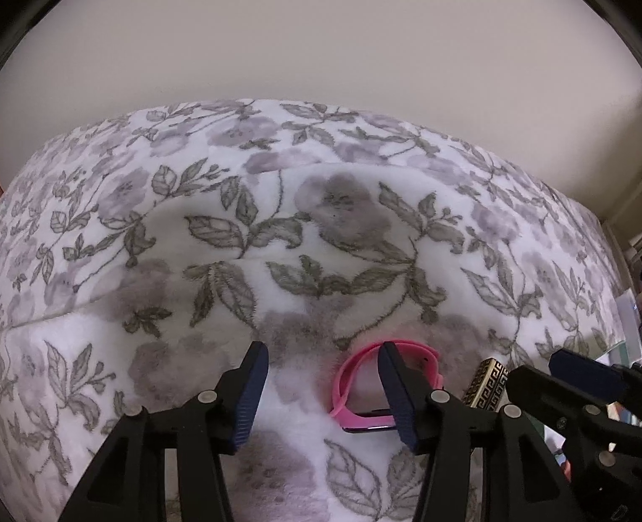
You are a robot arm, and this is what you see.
> What's the camera depth reading for point <340, 329>? (in centimeters) Round it. Write numbers in words.
fourteen centimetres
> closer to camera: point <269, 231> or point <509, 149>?
point <269, 231>
> Which would the camera see as farther away: point <142, 209> or point <297, 88>?
point <297, 88>
> Estimate the depth separation of point <324, 178> relative to point <397, 456>. (in centimeters) Round it. Write numbers in words.
ten centimetres
> Between point <340, 329> and point <269, 231>, what's the distance? (in centimeters) Round it. Write numbers in words.
eight centimetres
> Find the distance between point <142, 209> and point <397, 456>. (in centimeters) Round it. Write numbers in words.
twenty-five centimetres
